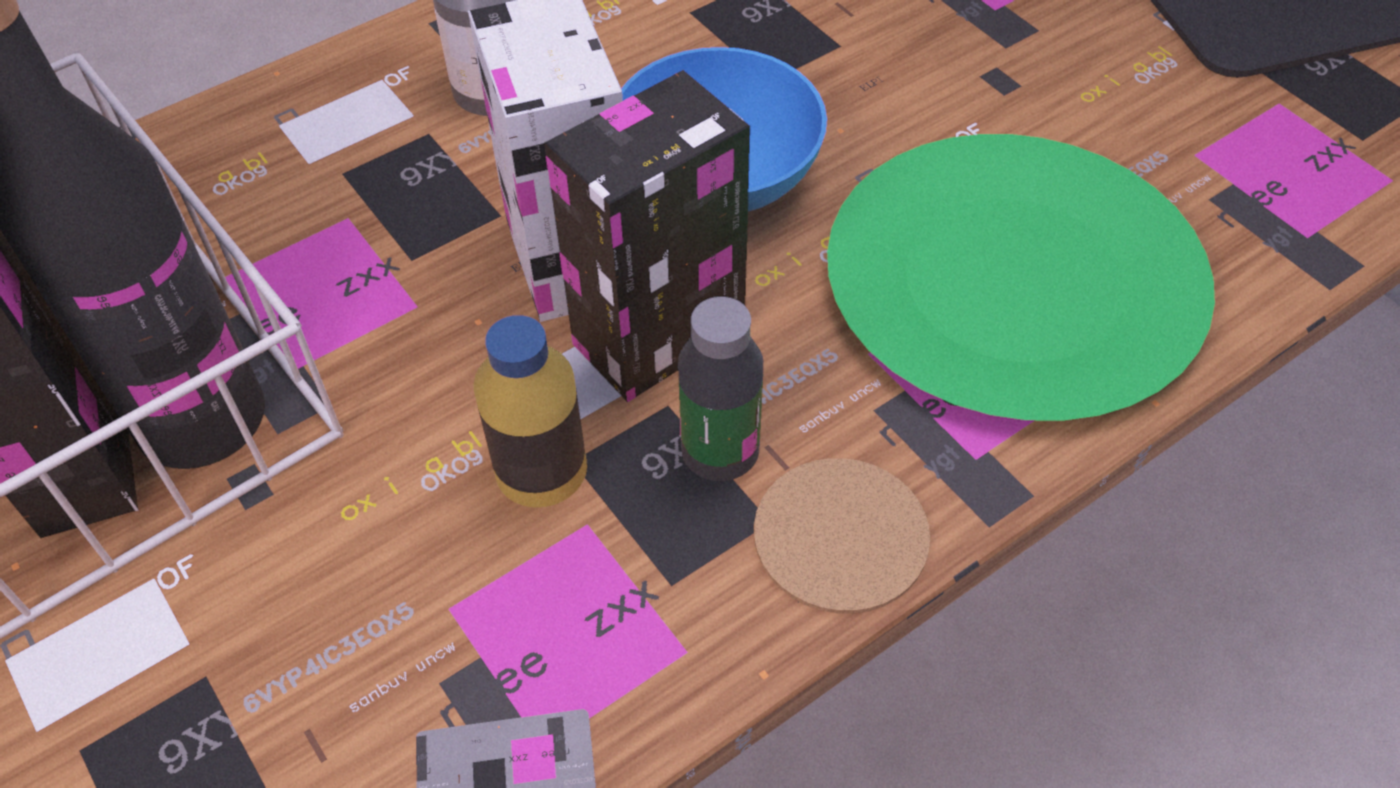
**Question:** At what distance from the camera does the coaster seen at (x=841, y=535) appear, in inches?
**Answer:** approximately 28.1 inches

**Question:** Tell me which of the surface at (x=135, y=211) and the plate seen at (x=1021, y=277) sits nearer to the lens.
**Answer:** the surface at (x=135, y=211)

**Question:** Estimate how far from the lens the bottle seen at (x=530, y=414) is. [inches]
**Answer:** approximately 26.1 inches

